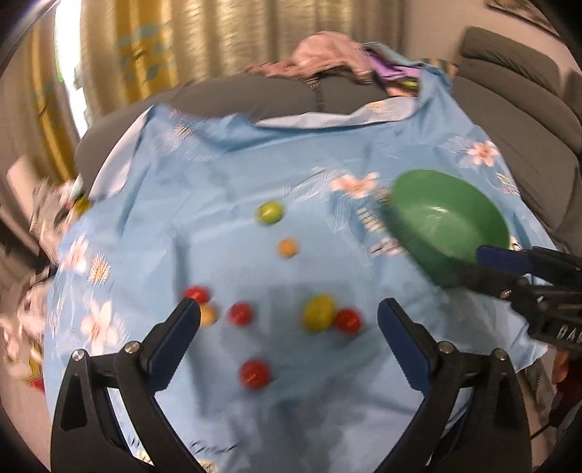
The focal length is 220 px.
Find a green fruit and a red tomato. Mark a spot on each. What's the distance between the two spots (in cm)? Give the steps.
Green fruit: pixel (269, 212), depth: about 33.3 cm
Red tomato: pixel (255, 373), depth: about 17.8 cm
Offset across the image: about 16.4 cm
Depth offset = 33.3 - 17.8 = 15.5 cm
Distance = sqrt(offset across the image^2 + depth offset^2) = sqrt(16.4^2 + 15.5^2) = 22.6 cm
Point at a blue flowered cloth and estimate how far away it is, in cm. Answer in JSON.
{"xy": [338, 403], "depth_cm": 15.7}
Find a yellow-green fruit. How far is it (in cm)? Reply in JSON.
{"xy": [318, 311], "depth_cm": 21.6}
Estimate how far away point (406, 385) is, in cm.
17.0
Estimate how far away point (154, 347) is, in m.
0.064
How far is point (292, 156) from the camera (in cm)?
50.1
